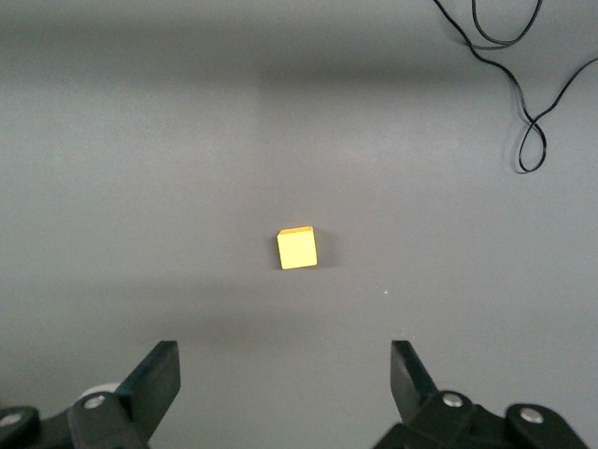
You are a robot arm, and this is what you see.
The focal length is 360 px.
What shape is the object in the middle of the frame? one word Cube
Let me know the depth of the block at (x=297, y=249). Report lengths in cm. Digits only. 51.5
What's the 3D distance pixel (x=539, y=253) to pixel (x=482, y=366)? Report lengths in cm. Digits only. 20.2
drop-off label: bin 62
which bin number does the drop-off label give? The label gives bin 62.
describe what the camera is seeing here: A small yellow block sits on a plain grey surface between two black gripper fingers, with a black cable at the upper right.
Pixel (x=243, y=27) from pixel (x=396, y=253), distance? Report lengths in cm. Digits only. 40.8
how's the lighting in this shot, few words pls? Dim and soft, with faint shadows
Calculate the distance from pixel (x=222, y=225) to the block at (x=297, y=249). Report lengths in cm. Digits only. 13.1
